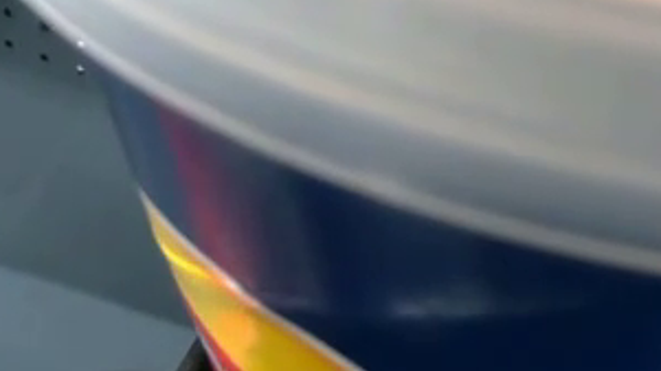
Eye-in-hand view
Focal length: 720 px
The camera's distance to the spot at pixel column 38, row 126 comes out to 45.8 cm.
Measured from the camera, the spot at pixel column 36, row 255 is 39.0 cm away.
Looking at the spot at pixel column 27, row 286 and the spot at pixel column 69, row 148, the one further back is the spot at pixel column 69, row 148.
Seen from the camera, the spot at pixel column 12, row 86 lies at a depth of 47.4 cm.
